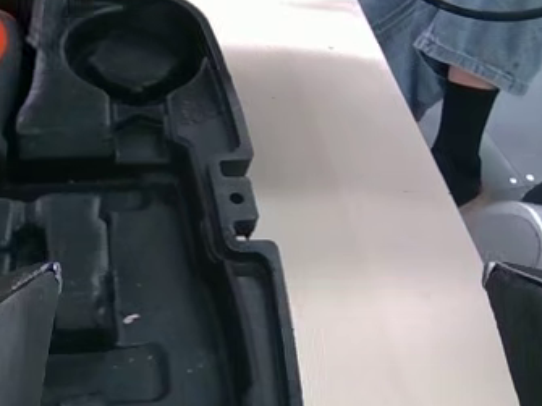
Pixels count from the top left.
If I drew a straight line from the spot at pixel (109, 295) to the spot at pixel (261, 300), how long would it be in mm? Digits only.
48
Depth check: which is nearer the camera, the spot at pixel (21, 12) or the spot at pixel (97, 355)?
spot at pixel (97, 355)
please estimate depth for the spot at pixel (261, 300)
I need it in mm. Digits only.
200
Which is further off, the spot at pixel (109, 295) or the spot at pixel (4, 34)?
spot at pixel (4, 34)
